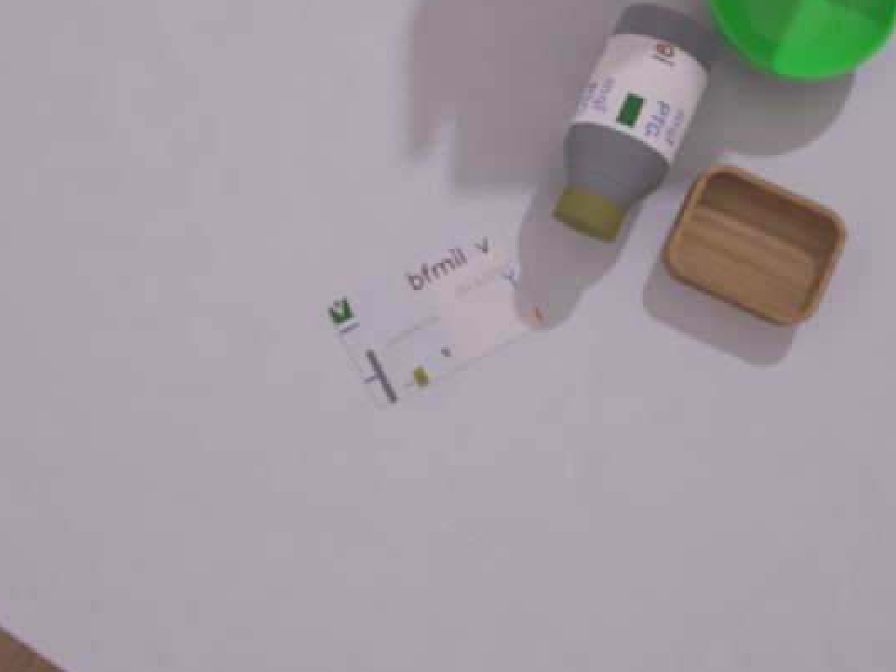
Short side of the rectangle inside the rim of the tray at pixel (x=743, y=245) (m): 0.050
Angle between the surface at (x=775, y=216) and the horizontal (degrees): 0
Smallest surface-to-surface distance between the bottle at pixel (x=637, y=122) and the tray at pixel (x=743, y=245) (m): 0.016
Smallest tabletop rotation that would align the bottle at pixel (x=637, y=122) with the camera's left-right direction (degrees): 65
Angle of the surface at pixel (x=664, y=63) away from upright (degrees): 85
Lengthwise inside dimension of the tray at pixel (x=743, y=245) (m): 0.065
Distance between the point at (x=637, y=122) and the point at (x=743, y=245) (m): 0.086
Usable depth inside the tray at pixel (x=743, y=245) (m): 0.013
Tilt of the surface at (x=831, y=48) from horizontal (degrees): 33
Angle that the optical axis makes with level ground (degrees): 87
